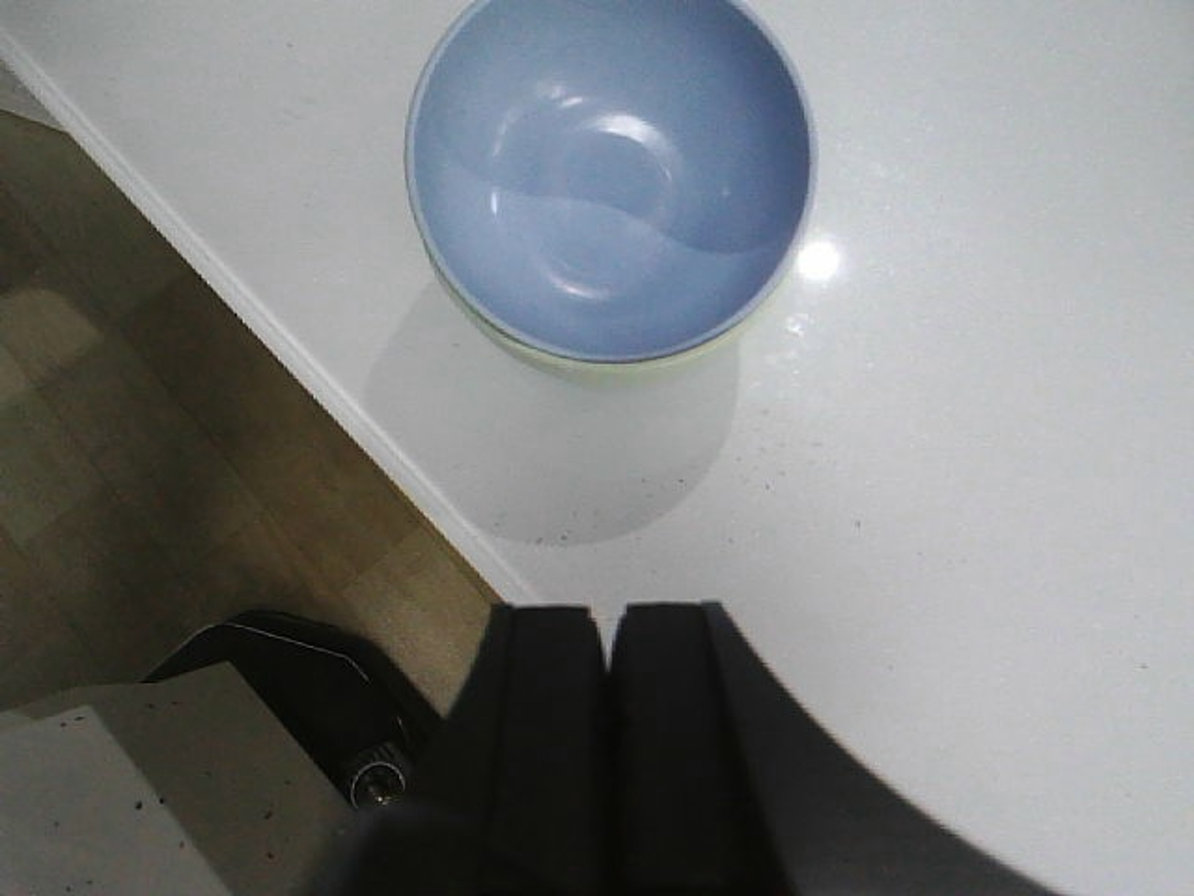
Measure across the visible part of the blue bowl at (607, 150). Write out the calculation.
True size: about 13.3 cm
Edge pixels: (407, 181), (806, 181)
Size in the image = 806 - 407 = 399 px
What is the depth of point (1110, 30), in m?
0.419
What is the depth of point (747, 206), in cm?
33.6
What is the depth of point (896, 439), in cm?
34.9
